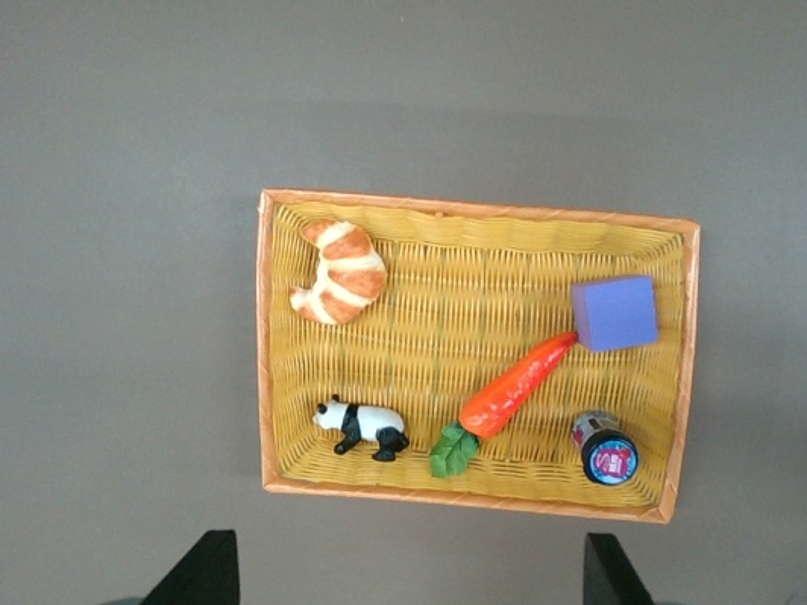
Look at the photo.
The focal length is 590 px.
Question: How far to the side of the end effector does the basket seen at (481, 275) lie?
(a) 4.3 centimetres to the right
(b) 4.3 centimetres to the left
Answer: (a) 4.3 centimetres to the right

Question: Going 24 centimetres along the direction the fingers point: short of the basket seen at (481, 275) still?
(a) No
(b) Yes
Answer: (b) Yes

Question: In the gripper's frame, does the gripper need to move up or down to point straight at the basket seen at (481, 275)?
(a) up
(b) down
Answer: (a) up

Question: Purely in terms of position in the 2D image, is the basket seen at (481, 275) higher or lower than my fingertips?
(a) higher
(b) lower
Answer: (a) higher

